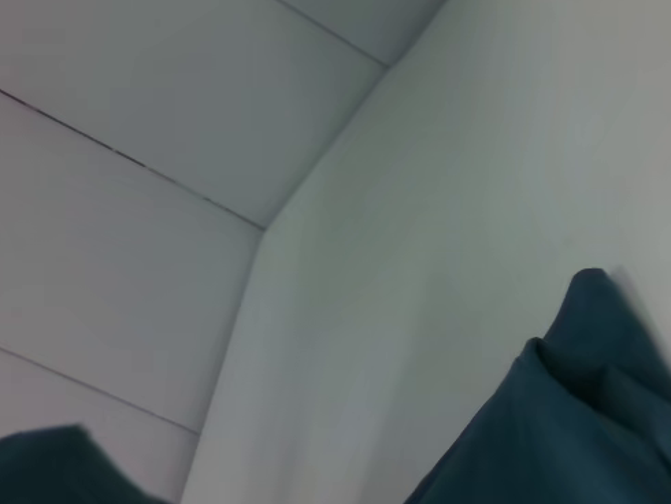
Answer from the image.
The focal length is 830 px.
1. quick check: point 499,25 or the shirt seen at 575,462 closer to cam?
The shirt seen at 575,462
2. Please give distance of the shirt seen at 575,462 from point 71,392. Round it. Don't use digits.
Eighty-three centimetres
3. Which is nearest the camera out of point 33,130 and point 401,373?
Point 401,373
4. How far back from the lens is point 140,58? Round it. Don't use digits.
One hundred twelve centimetres
5. is point 508,14 closer than 40 centimetres to the camera
(yes/no)
No
6. Distance of point 19,33 from the lens? Round it. Don't use digits.
One hundred eleven centimetres
